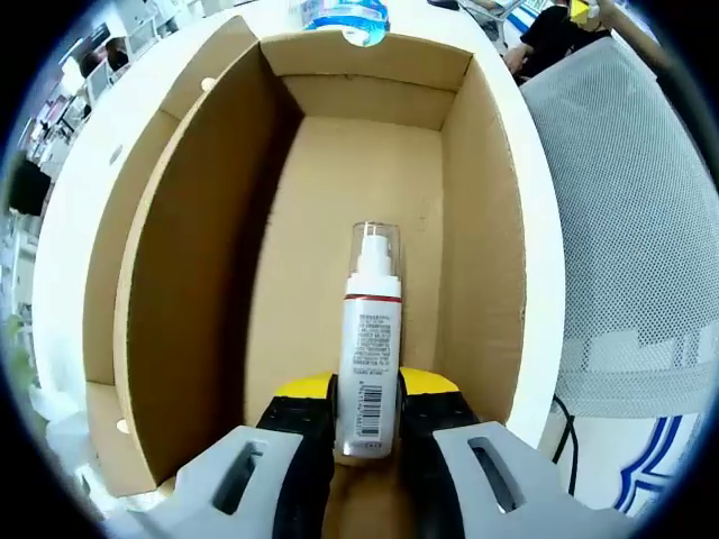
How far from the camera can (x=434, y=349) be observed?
152 millimetres

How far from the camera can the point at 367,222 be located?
0.13 m

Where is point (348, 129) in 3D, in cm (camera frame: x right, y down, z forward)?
(-1.6, -11.8, 18.1)

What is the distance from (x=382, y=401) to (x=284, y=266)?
10.7cm

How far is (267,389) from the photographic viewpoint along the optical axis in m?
0.14

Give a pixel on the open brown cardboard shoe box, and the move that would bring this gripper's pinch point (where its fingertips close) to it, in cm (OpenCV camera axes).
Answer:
(191, 292), offset (-9.4, -3.6, -2.1)

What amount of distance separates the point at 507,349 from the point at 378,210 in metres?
0.13

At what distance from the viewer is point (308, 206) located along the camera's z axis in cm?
16.4

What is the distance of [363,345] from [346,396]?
2.5cm

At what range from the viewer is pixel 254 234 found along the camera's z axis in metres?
0.16

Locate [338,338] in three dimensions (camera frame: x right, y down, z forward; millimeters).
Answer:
(-19, 47, 149)

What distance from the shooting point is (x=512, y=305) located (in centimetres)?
7.6

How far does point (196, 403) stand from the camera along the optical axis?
98 mm

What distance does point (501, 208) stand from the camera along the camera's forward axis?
90 millimetres

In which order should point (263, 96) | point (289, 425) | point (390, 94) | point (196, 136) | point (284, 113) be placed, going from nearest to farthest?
point (289, 425) → point (196, 136) → point (263, 96) → point (390, 94) → point (284, 113)

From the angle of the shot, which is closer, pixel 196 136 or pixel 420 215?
pixel 196 136

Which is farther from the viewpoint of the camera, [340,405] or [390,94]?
[390,94]

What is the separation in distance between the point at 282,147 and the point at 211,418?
0.22 meters
